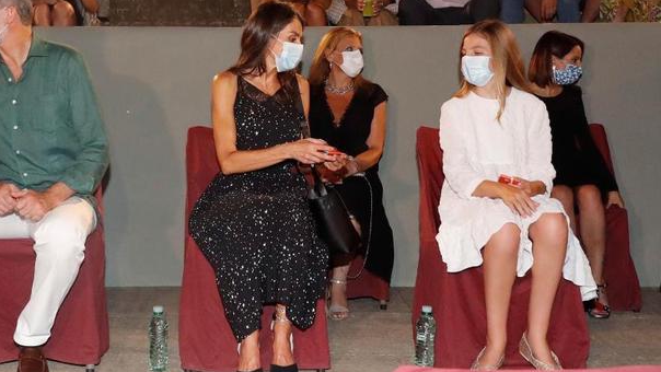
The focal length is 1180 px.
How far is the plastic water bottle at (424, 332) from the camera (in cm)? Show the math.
Endpoints: (426, 304), (423, 367)
Actual size ≈ 22.5 cm
Apparent size = sqrt((426 - 423)^2 + (367 - 304)^2) = 63 px
Distance from the camera = focal length * actual size / apparent size = 1180 * 22.5 / 63 = 421.4 cm
